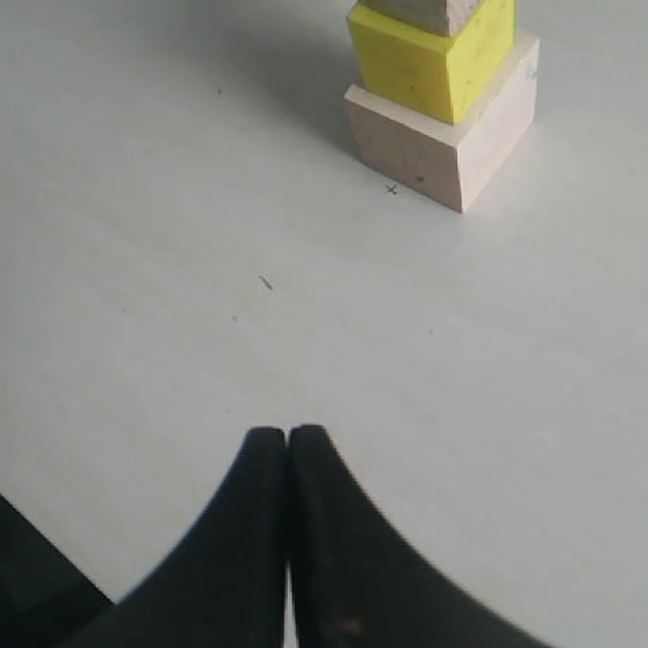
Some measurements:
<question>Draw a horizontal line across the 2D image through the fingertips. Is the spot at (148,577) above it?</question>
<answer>No</answer>
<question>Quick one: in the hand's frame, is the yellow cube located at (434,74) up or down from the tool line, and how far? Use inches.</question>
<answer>Up by 2.1 inches</answer>
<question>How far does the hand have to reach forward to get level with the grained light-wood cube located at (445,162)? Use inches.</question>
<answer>11.8 inches</answer>
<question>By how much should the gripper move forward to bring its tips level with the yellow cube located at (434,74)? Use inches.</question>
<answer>10.4 inches</answer>
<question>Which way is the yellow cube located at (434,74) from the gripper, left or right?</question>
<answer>Right</answer>
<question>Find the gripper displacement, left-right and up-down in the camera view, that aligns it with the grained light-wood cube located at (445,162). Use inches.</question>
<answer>Right by 3.9 inches, then up by 0.1 inches</answer>
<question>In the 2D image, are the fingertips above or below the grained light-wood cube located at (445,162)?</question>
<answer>Below</answer>
